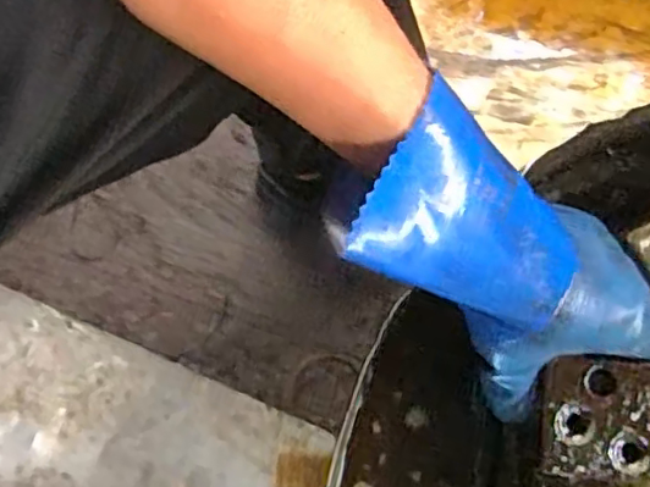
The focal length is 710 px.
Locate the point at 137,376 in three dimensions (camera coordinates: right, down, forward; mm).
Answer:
(-205, 141, 806)

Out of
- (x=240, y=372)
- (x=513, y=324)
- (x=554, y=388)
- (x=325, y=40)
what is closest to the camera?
(x=325, y=40)

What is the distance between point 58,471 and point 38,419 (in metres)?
0.059

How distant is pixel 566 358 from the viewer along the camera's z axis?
392mm

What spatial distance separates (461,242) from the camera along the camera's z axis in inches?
12.81

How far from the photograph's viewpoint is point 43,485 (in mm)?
785

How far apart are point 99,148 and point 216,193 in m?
0.456

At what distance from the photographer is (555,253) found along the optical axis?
1.157 ft

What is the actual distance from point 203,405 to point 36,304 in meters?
0.227

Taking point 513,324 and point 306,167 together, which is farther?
point 306,167

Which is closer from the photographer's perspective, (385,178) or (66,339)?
(385,178)

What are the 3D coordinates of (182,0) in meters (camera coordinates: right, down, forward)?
(-0.062, -0.107, 0.299)

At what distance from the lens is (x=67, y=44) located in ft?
1.258

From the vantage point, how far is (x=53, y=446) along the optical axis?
0.793m

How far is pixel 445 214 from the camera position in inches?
12.65

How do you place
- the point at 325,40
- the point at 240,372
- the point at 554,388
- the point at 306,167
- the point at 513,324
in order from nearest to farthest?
the point at 325,40
the point at 513,324
the point at 554,388
the point at 306,167
the point at 240,372

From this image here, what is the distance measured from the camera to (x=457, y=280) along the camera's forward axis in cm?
32.8

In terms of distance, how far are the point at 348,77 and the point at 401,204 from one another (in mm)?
62

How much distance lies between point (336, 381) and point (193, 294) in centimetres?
19.4

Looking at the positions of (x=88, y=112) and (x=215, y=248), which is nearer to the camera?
(x=88, y=112)

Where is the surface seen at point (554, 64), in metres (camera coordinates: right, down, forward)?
(0.317, -0.249, 0.947)

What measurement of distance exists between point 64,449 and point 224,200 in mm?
320

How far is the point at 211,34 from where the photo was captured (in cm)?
30.8
